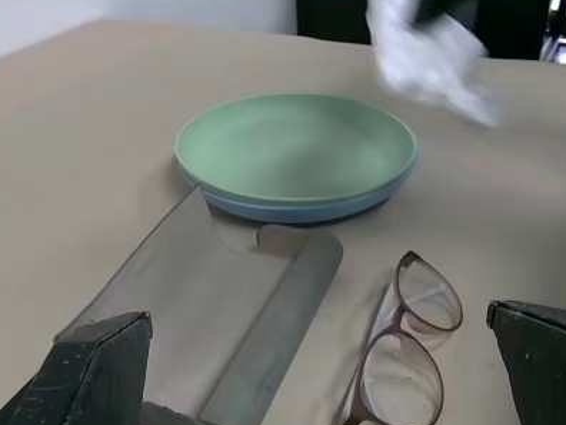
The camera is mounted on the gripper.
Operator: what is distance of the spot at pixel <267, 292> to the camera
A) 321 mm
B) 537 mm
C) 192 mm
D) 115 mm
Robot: A
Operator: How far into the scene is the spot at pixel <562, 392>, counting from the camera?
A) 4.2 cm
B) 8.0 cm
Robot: B
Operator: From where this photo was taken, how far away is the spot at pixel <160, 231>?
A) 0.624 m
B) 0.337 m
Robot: B
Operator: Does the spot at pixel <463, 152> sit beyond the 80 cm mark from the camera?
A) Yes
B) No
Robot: B
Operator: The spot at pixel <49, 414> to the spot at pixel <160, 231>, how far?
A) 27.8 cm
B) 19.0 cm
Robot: A
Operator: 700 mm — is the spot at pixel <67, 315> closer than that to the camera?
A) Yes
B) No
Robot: A
